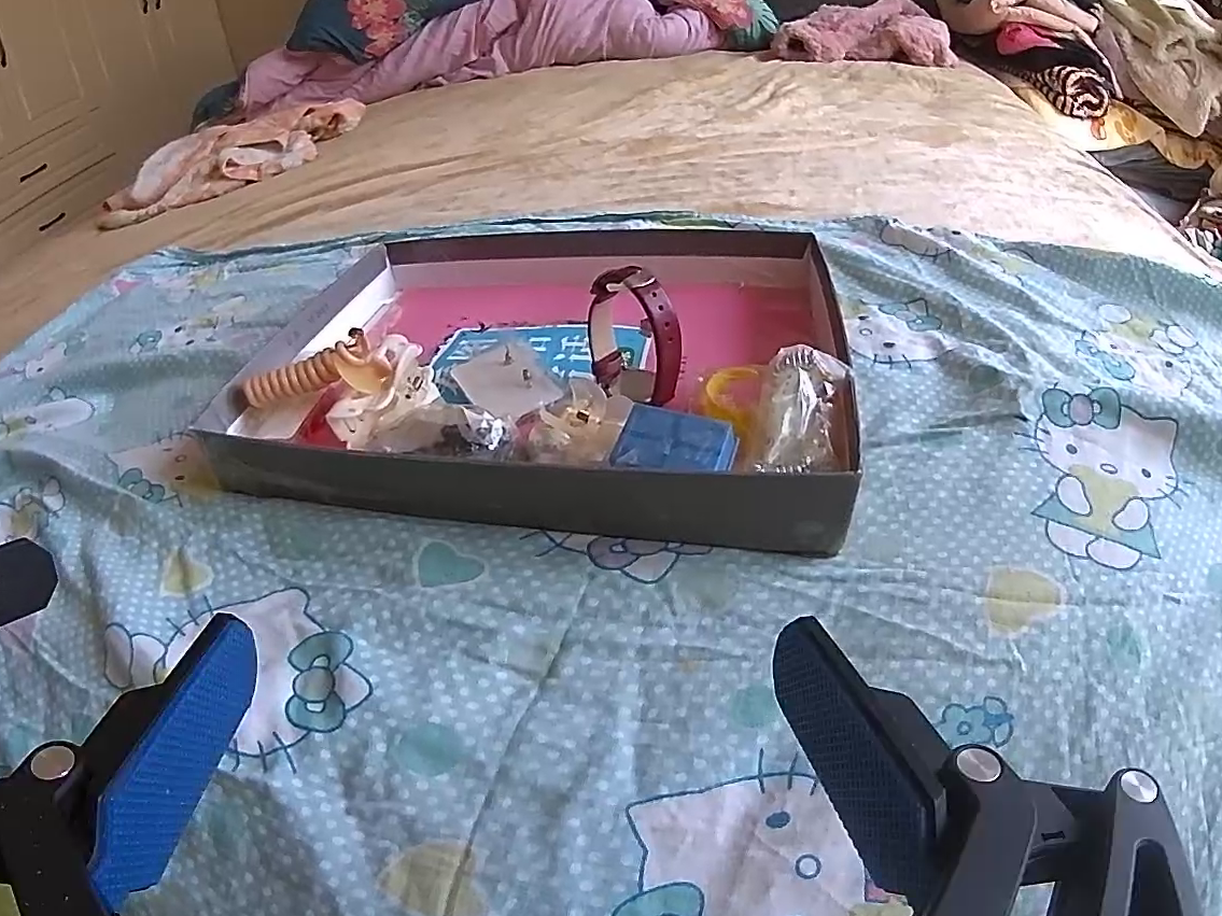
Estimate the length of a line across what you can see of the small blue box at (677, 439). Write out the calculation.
True size ≈ 4.5 cm
Opposite edges: (618, 435), (737, 445)
Apparent size = sqrt((737 - 618)^2 + (445 - 435)^2) = 119 px
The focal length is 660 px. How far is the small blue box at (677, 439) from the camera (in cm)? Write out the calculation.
Depth = focal length * true size / apparent size = 660 * 4.5 / 119 = 25.0 cm
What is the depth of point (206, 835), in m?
0.185
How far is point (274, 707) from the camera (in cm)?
22.2
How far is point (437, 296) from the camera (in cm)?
45.1
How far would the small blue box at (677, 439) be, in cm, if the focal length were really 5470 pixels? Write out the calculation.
Depth = focal length * true size / apparent size = 5470 * 4.5 / 119 = 206.8 cm
